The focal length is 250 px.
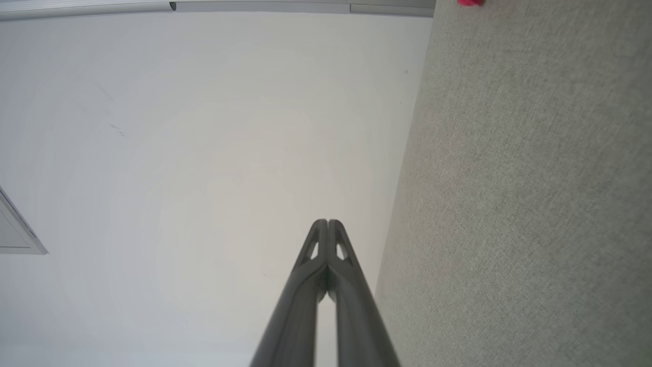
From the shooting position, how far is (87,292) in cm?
65.1

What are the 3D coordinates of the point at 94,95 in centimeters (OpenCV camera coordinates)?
(-46.6, -17.7, 48.5)

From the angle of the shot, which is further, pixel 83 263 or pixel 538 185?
pixel 83 263

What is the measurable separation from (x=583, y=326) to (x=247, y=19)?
585 millimetres

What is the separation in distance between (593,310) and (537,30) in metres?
0.155

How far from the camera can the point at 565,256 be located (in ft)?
0.417

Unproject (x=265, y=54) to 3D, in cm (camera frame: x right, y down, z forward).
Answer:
(-12.0, -25.3, 49.0)

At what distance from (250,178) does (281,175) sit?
0.073 metres

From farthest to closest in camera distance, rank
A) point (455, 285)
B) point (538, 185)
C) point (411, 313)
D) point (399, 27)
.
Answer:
point (399, 27) > point (411, 313) > point (455, 285) > point (538, 185)

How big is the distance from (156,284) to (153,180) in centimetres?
29.7

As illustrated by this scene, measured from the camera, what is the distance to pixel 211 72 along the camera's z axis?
19.33 inches

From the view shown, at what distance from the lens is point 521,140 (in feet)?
0.512

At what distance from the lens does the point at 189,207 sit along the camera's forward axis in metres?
0.579

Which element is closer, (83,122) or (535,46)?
(535,46)

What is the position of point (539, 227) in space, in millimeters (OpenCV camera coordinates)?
(124, 26, 143)

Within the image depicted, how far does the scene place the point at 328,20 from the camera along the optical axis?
478mm

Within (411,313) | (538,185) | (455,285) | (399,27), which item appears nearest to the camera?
(538,185)

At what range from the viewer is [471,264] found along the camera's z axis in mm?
205

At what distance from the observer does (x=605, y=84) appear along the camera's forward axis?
0.350 feet

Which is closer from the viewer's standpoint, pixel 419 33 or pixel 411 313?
pixel 411 313

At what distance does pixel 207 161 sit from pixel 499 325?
0.557m

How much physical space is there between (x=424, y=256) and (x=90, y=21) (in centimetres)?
69.3

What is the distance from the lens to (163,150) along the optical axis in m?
0.530
